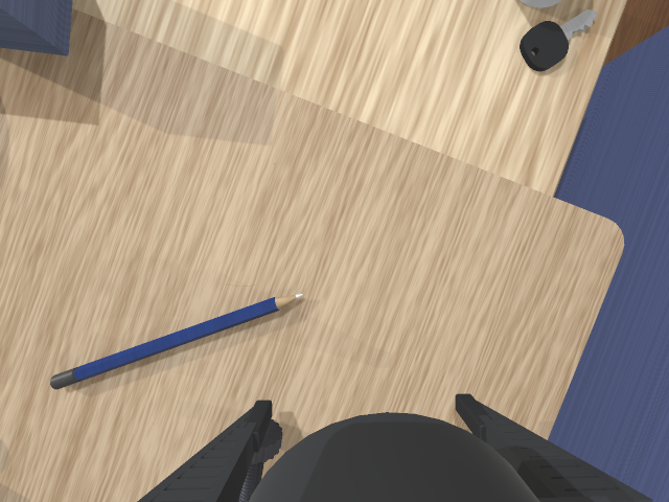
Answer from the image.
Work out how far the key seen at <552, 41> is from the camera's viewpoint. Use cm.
15.3 cm
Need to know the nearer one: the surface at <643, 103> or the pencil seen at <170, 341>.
the pencil seen at <170, 341>
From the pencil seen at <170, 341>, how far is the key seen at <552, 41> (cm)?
23.9 cm
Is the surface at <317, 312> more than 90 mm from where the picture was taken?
yes
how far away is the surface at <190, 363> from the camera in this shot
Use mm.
156 mm
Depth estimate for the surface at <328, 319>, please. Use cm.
15.7 cm
